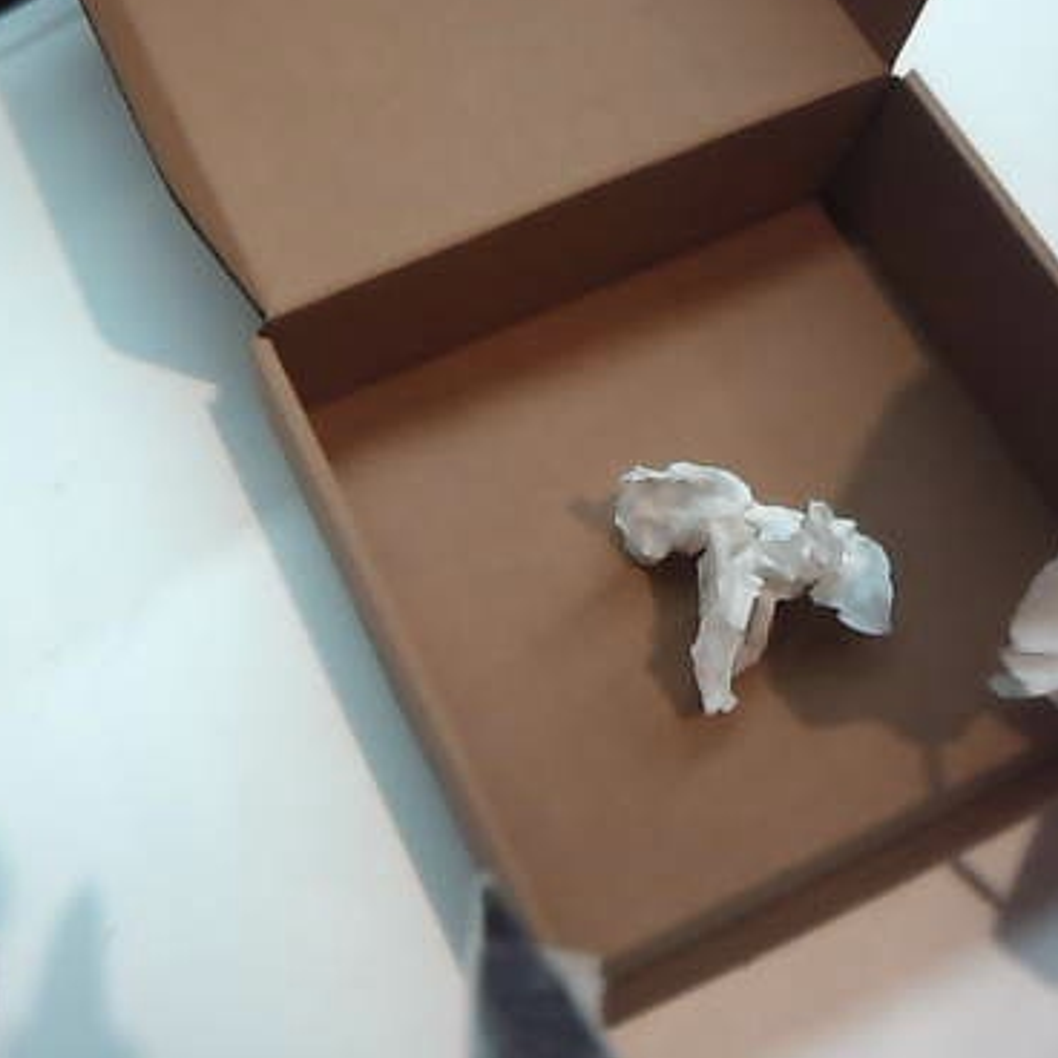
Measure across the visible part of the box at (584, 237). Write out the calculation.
True span ≈ 20.4 cm
Edges: (266, 384), (920, 84)
Span in the image = √((920 - 266)² + (384 - 84)²) = 720 px
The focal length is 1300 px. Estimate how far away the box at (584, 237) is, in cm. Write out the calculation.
Depth = focal length × true span / span in the image = 1300 × 20.4 / 720 = 36.8 cm
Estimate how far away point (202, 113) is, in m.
0.365
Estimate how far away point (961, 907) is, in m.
0.347
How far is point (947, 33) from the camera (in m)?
0.449
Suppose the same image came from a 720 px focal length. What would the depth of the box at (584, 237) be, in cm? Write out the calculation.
Depth = focal length × true span / span in the image = 720 × 20.4 / 720 = 20.4 cm
